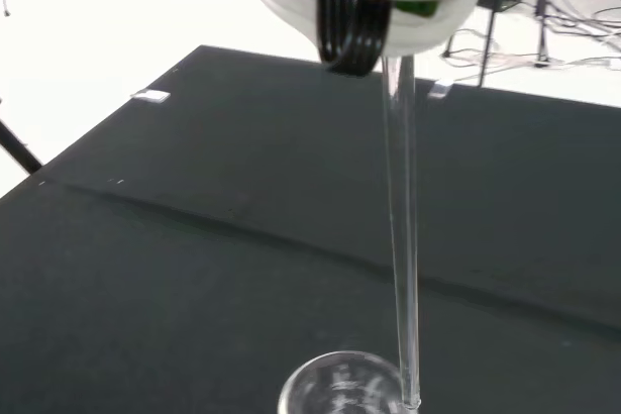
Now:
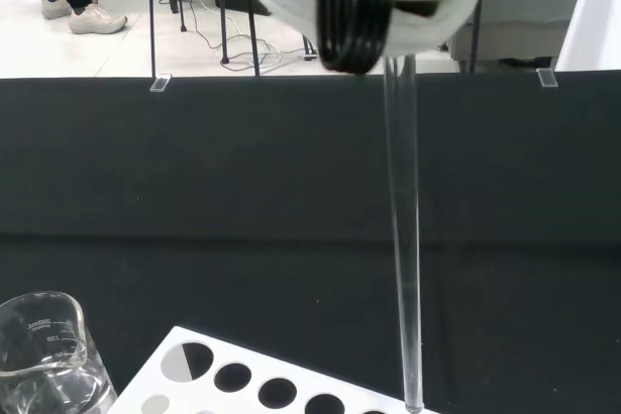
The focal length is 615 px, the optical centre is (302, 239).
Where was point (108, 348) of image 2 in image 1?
hidden
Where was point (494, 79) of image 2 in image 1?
out of view
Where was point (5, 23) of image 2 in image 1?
out of view
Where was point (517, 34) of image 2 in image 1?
out of view
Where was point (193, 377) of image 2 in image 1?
out of view
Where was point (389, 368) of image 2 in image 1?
out of view
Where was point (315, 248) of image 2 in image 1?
out of view
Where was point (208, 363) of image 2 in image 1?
out of view
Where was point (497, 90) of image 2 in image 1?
out of view
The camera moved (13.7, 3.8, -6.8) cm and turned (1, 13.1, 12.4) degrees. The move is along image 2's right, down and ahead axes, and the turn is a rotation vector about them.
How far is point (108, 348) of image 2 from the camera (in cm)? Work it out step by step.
Match in image 1: hidden, so can't triangulate
Depth by eye ~ 49.0 cm
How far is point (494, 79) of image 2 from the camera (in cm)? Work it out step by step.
Match in image 1: out of view, so can't triangulate
Depth by eye ~ 79.0 cm
